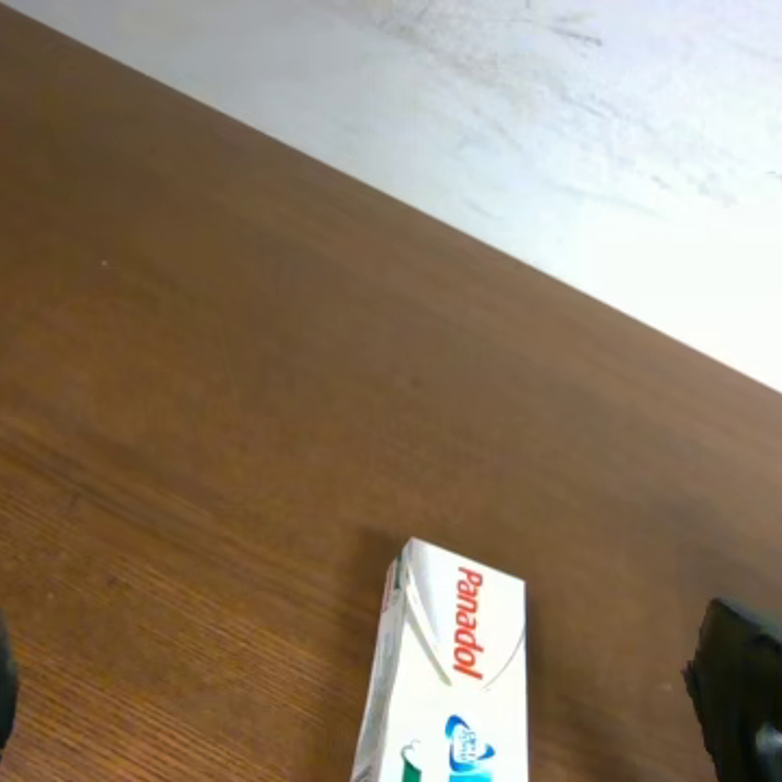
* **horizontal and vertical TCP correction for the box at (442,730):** 3 centimetres to the right / 12 centimetres down
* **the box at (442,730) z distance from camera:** 22 centimetres
